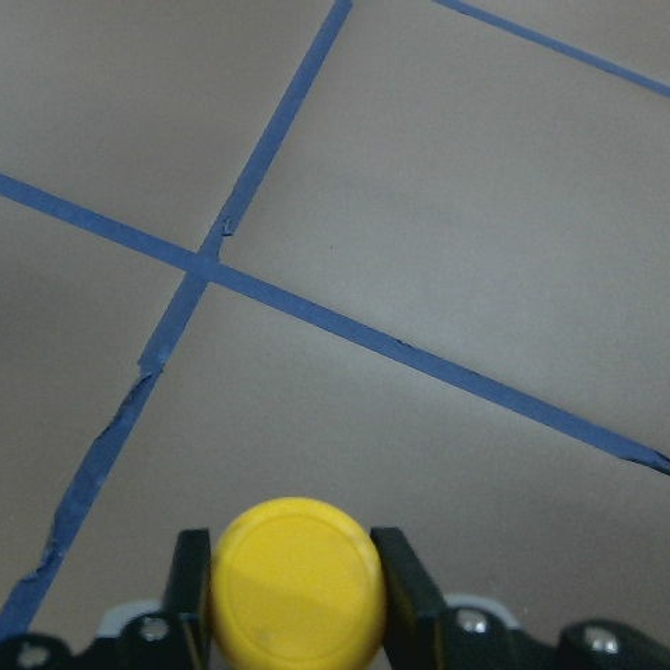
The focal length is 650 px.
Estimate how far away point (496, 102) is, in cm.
34.8
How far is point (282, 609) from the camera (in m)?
0.133
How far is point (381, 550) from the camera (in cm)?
14.4
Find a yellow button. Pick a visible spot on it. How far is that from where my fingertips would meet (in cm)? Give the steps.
Where the fingertips would meet: pixel (289, 568), depth ≈ 16.0 cm
Yellow button: pixel (299, 596), depth ≈ 13.4 cm
Ahead = object depth − fingertip depth = 13.4 − 16.0 = -2.6 cm
Right of the fingertips ≈ 0.0 cm
Down from the fingertips ≈ -0.3 cm
Distance = √(ahead² + right² + down²) = √((-2.6)² + 0.0² + (-0.3)²) = 2.6 cm
